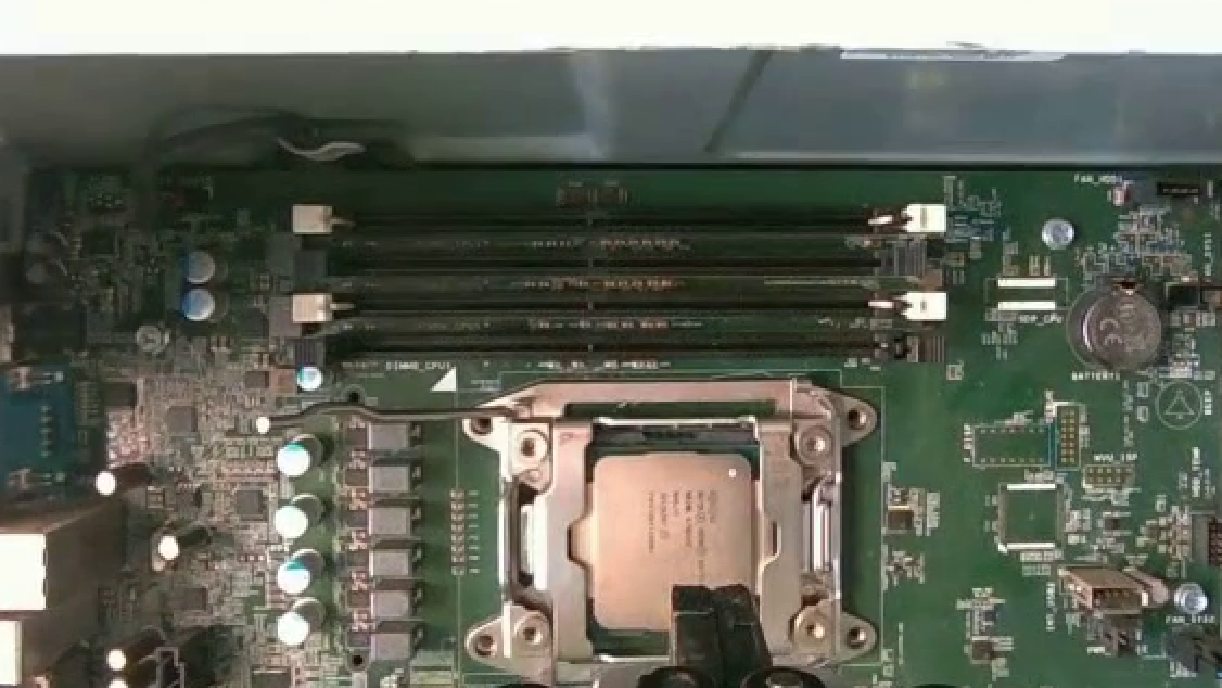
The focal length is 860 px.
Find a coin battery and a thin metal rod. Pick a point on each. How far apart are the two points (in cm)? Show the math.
Coin battery: at (1112, 328), depth ≈ 21.4 cm
Thin metal rod: at (424, 415), depth ≈ 19.4 cm
Gap in the image plane ≈ 16.8 cm
Depth gap = 21.4 − 19.4 = 2.0 cm
Total distance = √(gap in the image plane² + depth gap²) = √(16.8² + 2.0²) = 16.9 cm
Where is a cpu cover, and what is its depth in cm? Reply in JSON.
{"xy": [537, 519], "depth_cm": 20.8}
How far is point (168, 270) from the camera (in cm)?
21.2
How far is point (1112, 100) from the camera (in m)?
0.147
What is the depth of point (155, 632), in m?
0.211
